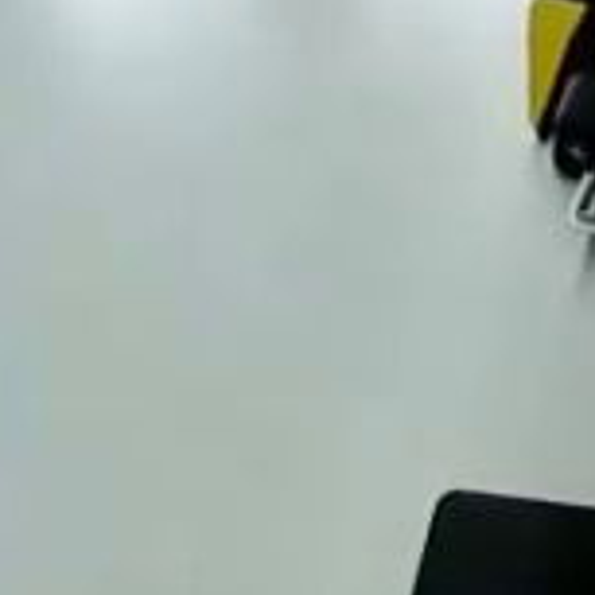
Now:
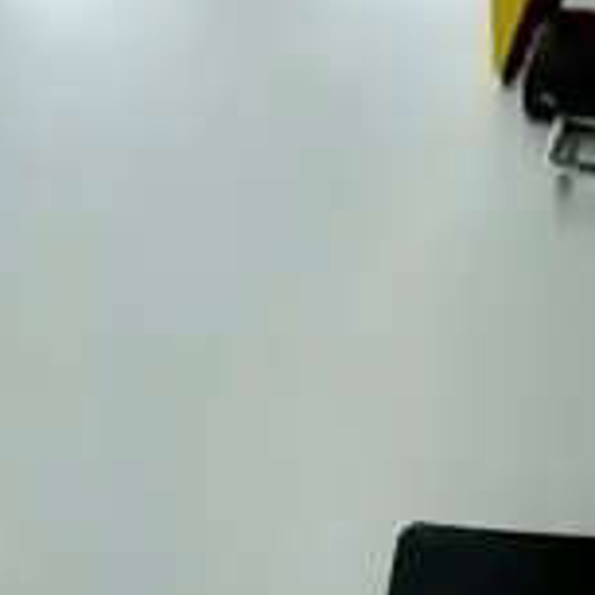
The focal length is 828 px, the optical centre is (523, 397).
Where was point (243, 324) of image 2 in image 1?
[285, 334]
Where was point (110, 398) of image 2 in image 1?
[152, 398]
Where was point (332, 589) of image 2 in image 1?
[360, 590]
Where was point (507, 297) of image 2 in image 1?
[544, 318]
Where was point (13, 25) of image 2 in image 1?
[69, 38]
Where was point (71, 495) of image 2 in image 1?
[108, 489]
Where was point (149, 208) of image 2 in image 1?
[198, 219]
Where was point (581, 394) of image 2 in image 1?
out of view
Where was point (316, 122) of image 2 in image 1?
[364, 144]
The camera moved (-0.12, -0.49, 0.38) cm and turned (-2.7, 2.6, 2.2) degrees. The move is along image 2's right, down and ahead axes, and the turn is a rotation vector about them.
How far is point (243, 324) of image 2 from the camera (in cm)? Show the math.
Match in image 1: (285, 334)
Lens distortion: too large to triangulate
Estimated depth ≈ 19.5 cm
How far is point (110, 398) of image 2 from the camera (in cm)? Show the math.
Match in image 1: (152, 398)
Lens distortion: too large to triangulate
Estimated depth ≈ 17.9 cm
